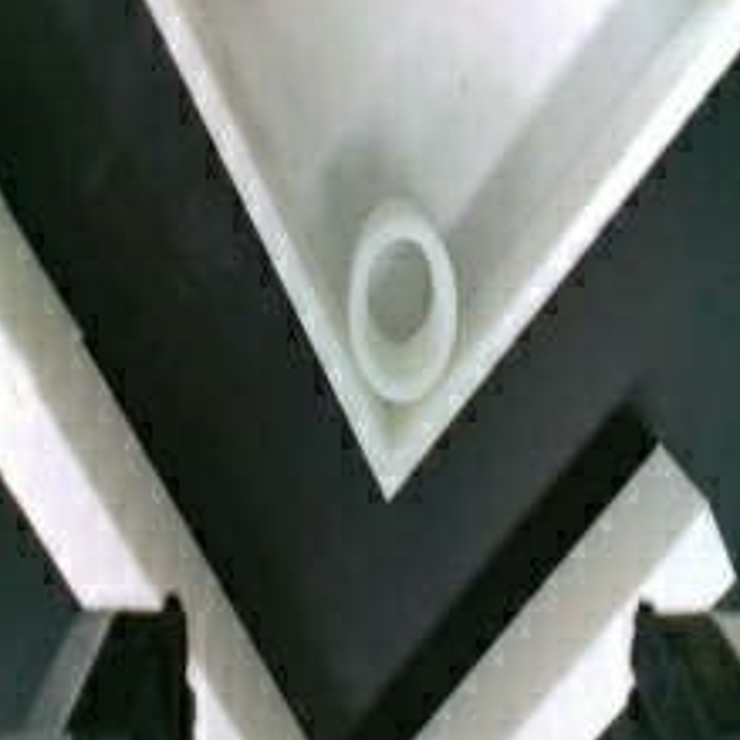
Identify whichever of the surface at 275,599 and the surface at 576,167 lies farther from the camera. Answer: surface at 275,599
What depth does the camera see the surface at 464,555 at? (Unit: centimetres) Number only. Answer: 20.3
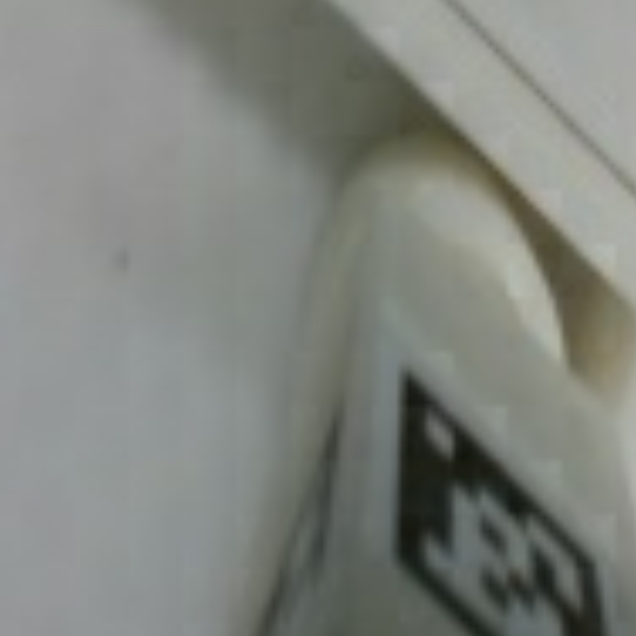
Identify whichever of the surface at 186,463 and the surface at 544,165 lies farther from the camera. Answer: surface at 186,463
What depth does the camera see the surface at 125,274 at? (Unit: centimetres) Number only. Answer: 15.3
